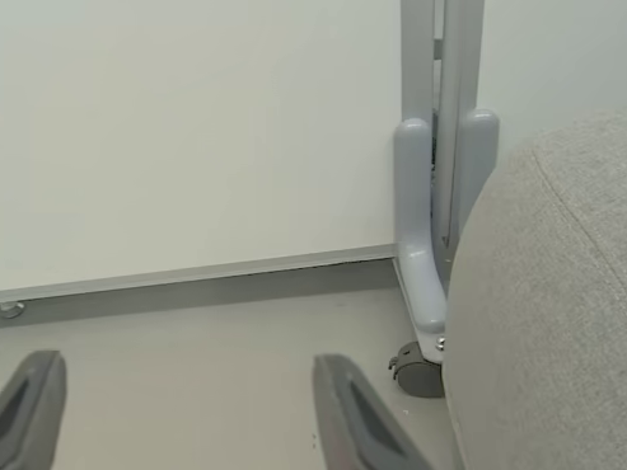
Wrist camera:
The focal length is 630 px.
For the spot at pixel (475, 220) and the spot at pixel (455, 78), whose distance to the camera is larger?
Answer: The spot at pixel (455, 78).
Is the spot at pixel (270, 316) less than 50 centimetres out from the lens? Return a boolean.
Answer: False
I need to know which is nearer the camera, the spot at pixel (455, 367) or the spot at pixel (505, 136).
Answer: The spot at pixel (455, 367).
